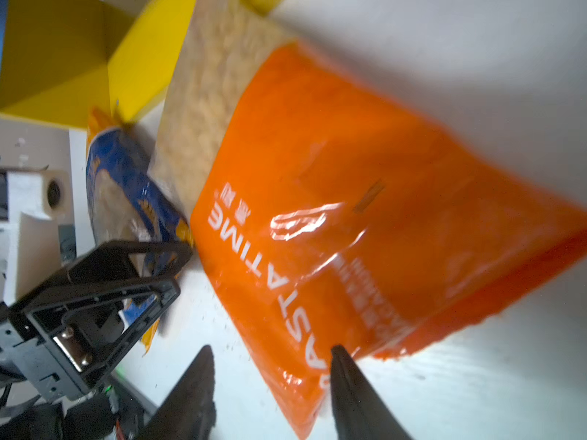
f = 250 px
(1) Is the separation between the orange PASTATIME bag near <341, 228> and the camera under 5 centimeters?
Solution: no
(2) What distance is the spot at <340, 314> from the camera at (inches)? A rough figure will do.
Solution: 5 inches
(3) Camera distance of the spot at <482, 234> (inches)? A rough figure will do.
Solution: 4 inches
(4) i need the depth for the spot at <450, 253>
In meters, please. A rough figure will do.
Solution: 0.10 meters
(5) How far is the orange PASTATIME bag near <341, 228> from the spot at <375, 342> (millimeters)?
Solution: 49 millimeters
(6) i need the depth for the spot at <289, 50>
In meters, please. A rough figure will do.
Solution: 0.12 meters
